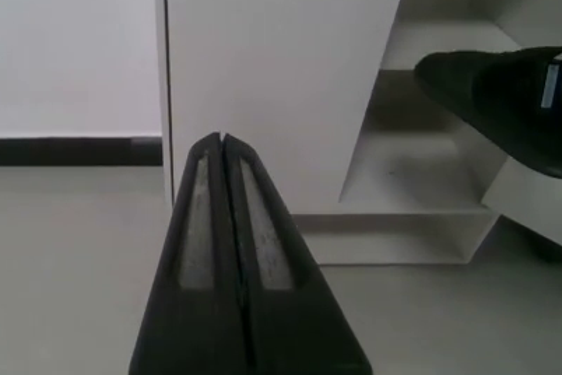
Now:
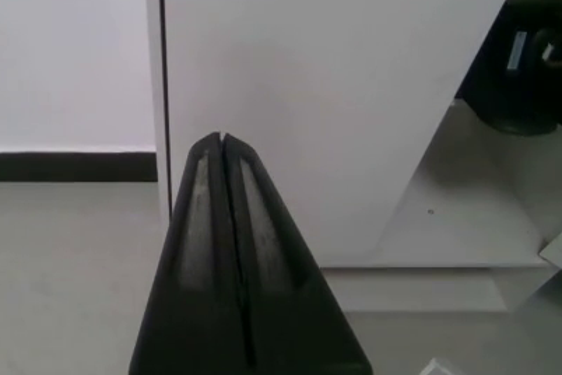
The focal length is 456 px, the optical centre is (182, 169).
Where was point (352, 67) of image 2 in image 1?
[306, 28]
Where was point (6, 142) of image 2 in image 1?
[29, 127]
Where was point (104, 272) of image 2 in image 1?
[114, 234]
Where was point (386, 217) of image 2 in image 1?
[346, 162]
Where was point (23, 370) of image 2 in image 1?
[45, 311]
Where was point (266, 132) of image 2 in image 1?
[245, 82]
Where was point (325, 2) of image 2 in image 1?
out of view
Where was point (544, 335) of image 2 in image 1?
[493, 280]
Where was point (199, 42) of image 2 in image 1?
[194, 8]
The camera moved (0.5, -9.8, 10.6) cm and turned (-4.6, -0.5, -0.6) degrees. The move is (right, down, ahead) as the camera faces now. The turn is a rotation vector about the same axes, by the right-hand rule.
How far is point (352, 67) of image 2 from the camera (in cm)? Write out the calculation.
In image 1: (306, 28)
Lens distortion: small
Without the rotation = (306, 28) rotated by (4.6, 0.5, 0.6) degrees = (316, -12)
Disparity in y = -12 - 67 = -79 px
Pixels from centre = -12 - 169 = -181 px
Depth = (focal length * move down - pixels from centre * move ahead) / disparity = (456 * (-9.8) - (-181) * 10.6) / (-79) = (-4468.8 - (-1918.6)) / (-79) = -2550.2 / (-79) = 32.3 cm
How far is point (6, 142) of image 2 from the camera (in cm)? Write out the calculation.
In image 1: (29, 127)
Lens distortion: small
Without the rotation = (29, 127) rotated by (4.6, 0.5, 0.6) degrees = (32, 88)
Disparity in y = 88 - 142 = -54 px
Pixels from centre = 88 - 169 = -81 px
Depth = (focal length * move down - pixels from centre * move ahead) / disparity = (456 * (-9.8) - (-81) * 10.6) / (-54) = (-4468.8 - (-858.6)) / (-54) = -3610.2 / (-54) = 66.9 cm
